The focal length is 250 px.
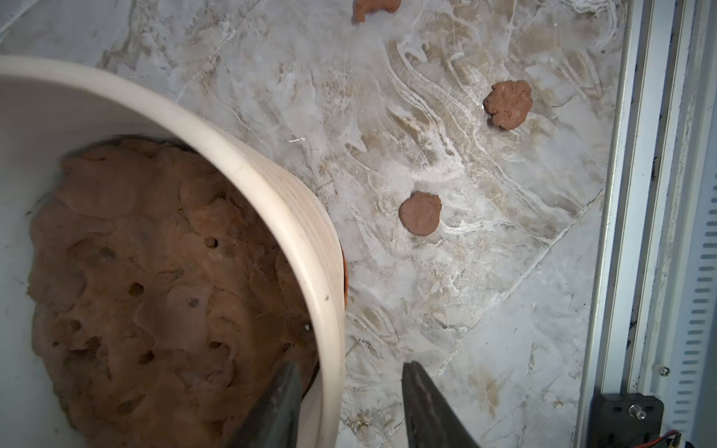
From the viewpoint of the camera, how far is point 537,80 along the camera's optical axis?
9.54 inches

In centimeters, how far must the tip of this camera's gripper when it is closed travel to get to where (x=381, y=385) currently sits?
21.0

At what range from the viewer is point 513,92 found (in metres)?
0.242

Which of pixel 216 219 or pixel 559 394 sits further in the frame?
pixel 559 394

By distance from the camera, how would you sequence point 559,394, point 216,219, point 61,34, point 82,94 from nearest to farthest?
1. point 82,94
2. point 216,219
3. point 61,34
4. point 559,394

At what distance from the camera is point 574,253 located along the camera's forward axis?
0.263 meters

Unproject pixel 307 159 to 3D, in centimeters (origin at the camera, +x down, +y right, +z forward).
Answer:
(-6.8, -4.6, 24.6)

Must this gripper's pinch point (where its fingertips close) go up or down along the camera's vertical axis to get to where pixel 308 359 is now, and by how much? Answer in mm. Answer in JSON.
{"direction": "down", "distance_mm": 20}

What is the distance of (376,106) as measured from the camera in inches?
9.51

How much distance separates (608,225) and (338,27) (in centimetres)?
32.8

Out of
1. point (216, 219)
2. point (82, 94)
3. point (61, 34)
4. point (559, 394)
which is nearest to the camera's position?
point (82, 94)

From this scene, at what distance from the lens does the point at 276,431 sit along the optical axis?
0.065 m

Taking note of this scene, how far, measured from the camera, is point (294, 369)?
0.289 ft

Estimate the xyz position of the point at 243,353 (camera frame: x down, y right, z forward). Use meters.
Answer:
(0.066, -0.065, 0.148)

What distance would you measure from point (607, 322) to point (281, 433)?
36.1cm

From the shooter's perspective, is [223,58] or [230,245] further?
[223,58]

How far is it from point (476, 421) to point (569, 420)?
10.8 cm

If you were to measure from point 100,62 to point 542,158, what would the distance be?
43.0 centimetres

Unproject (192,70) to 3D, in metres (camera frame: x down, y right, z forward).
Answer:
(-0.143, -0.151, 0.235)

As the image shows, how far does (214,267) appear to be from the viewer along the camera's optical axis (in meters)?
0.143

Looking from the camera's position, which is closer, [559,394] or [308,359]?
[308,359]

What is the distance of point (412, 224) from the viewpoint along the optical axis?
25.5 cm

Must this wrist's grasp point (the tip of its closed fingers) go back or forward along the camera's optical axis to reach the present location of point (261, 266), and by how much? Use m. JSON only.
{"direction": "forward", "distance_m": 0.049}

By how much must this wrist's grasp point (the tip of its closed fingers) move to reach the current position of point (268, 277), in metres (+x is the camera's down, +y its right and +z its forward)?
(-0.026, -0.050, 0.050)

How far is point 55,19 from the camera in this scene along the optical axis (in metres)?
0.227

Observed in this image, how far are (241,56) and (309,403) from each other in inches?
10.69

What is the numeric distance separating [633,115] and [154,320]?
432mm
